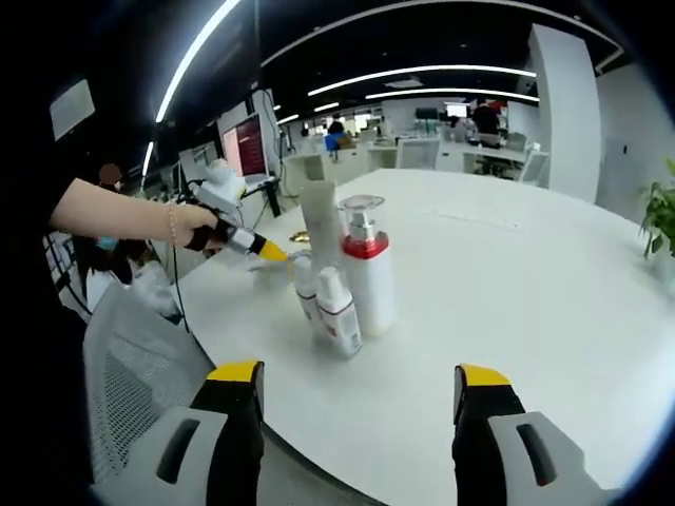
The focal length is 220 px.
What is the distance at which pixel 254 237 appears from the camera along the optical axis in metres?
0.314

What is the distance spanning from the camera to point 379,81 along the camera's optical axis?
4.172 metres

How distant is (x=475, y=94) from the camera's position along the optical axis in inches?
138.85

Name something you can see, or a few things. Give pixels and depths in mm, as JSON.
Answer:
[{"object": "pump bottle", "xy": [368, 270], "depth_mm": 210}]

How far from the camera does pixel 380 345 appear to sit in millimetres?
257

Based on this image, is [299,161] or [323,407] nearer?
[323,407]

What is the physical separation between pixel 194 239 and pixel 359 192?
25.73 inches

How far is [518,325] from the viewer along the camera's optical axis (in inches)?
9.07

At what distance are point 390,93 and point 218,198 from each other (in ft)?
19.340

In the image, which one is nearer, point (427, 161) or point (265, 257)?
point (265, 257)

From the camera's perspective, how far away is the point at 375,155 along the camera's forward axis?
8.625ft

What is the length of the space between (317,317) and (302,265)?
0.062m

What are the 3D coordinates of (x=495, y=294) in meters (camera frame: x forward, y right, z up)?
(0.288, 0.225, -0.053)

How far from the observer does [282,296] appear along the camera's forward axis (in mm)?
364

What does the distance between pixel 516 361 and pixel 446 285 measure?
16.6 centimetres

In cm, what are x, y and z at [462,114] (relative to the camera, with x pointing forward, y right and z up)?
(387.3, 264.2, 344.7)

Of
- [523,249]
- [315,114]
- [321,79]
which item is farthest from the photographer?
[315,114]

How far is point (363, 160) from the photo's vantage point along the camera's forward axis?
8.859 feet
